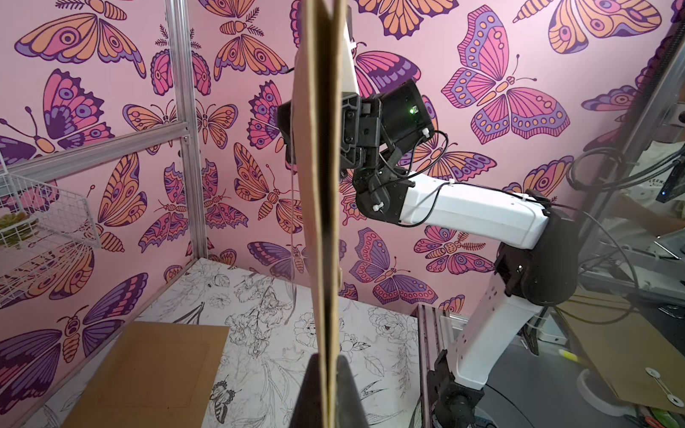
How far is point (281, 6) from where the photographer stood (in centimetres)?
63.5

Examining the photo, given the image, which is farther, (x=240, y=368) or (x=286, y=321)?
(x=286, y=321)

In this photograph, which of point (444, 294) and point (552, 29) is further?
point (444, 294)

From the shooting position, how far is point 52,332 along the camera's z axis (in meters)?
0.54

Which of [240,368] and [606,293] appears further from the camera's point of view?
[606,293]

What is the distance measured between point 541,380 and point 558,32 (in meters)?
0.72

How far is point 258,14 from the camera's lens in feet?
2.13

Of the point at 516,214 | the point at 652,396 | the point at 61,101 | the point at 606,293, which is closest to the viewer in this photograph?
the point at 516,214

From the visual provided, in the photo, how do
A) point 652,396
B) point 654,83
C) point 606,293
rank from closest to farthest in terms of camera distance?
point 654,83 → point 652,396 → point 606,293

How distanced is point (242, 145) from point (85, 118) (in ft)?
1.10

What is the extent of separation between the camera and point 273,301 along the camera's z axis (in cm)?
81.5

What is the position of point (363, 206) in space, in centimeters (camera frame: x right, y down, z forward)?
(2.6, -0.9, 37.9)

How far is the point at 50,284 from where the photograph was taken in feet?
1.71

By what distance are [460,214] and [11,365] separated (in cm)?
78.2

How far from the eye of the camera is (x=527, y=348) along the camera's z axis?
0.80m

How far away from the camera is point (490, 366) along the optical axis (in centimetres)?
49.4

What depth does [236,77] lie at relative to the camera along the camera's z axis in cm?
71.8

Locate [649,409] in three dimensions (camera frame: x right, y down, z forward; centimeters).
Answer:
(67.2, 40.1, 66.8)

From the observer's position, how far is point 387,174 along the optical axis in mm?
374

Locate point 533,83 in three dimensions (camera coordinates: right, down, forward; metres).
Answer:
(0.391, -0.253, 0.605)

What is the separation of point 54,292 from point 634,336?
1.38 m

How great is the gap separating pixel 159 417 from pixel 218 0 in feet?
2.76

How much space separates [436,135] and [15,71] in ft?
2.53
